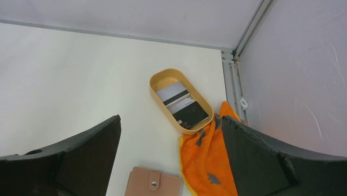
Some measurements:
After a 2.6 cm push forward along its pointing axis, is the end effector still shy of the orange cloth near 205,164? yes
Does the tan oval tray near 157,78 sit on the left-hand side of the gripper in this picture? yes
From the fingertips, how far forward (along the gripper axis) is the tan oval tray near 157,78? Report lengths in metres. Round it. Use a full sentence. For the fingertips to be even with the tan oval tray near 157,78, the arm must advance 0.28 m.
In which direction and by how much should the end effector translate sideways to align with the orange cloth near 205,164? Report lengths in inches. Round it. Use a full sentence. The lateral offset of the orange cloth near 205,164 from the gripper fingertips is 3 in to the right.
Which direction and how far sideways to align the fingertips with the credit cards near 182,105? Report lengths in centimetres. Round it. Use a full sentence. For the fingers to line up with the credit cards near 182,105, the hand should shift 3 cm to the right.
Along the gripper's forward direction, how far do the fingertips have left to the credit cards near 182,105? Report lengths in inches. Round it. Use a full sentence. Measured along the approach axis, the fingertips are short of the credit cards near 182,105 by 8 in.
